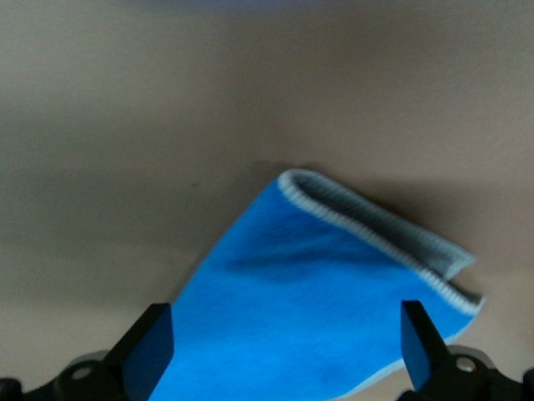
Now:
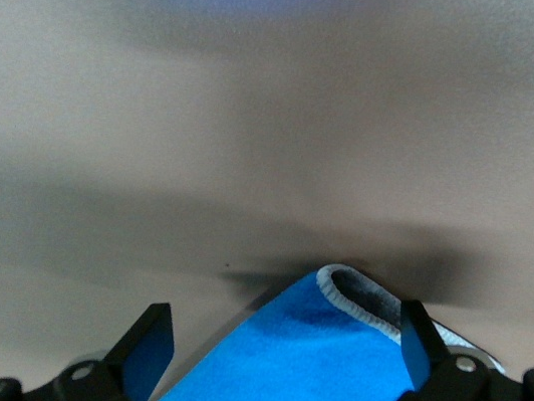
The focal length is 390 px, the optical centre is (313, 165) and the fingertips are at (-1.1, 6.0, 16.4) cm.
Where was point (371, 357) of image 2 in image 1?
[349, 260]
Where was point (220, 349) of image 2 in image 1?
[201, 269]
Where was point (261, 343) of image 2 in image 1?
[238, 256]
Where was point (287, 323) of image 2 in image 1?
[260, 231]
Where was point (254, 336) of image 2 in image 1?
[231, 250]
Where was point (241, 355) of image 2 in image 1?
[221, 271]
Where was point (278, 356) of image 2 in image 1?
[257, 268]
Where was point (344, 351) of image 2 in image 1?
[321, 256]
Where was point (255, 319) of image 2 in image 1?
[230, 233]
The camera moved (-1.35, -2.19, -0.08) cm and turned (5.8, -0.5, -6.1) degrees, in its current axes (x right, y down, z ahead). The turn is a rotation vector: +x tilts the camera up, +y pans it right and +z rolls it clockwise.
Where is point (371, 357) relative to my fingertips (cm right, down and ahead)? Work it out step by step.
Same point in image 1: (349, 260)
Lens distortion: small
Corrected for the turn = (349, 260) rotated by (-5.8, 0.5, 6.1) degrees = (341, 307)
Shift in y = 307 - 357 = -50 px
Pixels from centre = 307 - 165 = 142 px
Depth = (focal length * move down - pixels from centre * move ahead) / shift = (390 * (-2.19) - 142 * (-0.08)) / (-50) = (-854.1 - (-11.36)) / (-50) = -842.74 / (-50) = 16.9 cm
Right of the camera = (x - centre x) * depth / focal length = (371 - 313) * 16.9 / 390 = 2.5 cm
Down from the camera = (y - centre y) * depth / focal length = (357 - 165) * 16.9 / 390 = 8.3 cm
From the fingertips = (right, down, depth) - fingertips = (2.5, 8.3, 16.9) - (-1.1, 6.0, 16.4) = (3.6, 2.3, 0.5) cm
Between the fingers? no
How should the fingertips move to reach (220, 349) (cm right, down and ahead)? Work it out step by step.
Same point in image 1: (201, 269)
Lens distortion: small
Corrected for the turn = (201, 269) rotated by (-5.8, 0.5, 6.1) degrees = (188, 299)
Shift in y = 299 - 349 = -50 px
Pixels from centre = 299 - 165 = 134 px
Depth = (focal length * move down - pixels from centre * move ahead) / shift = (390 * (-2.19) - 134 * (-0.08)) / (-50) = (-854.1 - (-10.72)) / (-50) = -843.38 / (-50) = 16.9 cm
Right of the camera = (x - centre x) * depth / focal length = (220 - 313) * 16.9 / 390 = -4.0 cm
Down from the camera = (y - centre y) * depth / focal length = (349 - 165) * 16.9 / 390 = 8.0 cm
From the fingertips = (right, down, depth) - fingertips = (-4.0, 8.0, 16.9) - (-1.1, 6.0, 16.4) = (-2.9, 2.0, 0.5) cm
Between the fingers? no
